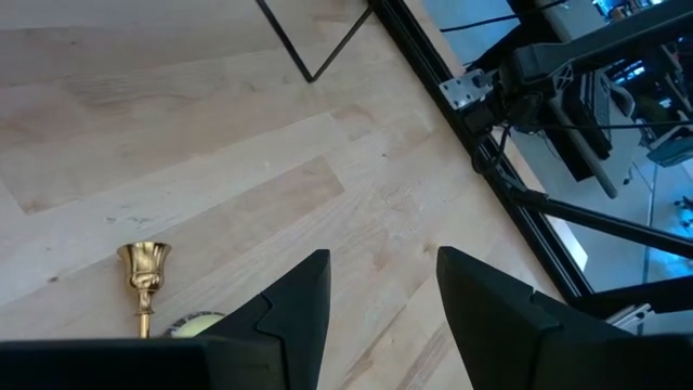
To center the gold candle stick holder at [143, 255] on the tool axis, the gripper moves 15 cm left and 6 cm down.
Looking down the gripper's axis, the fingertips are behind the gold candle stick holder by 11 cm.
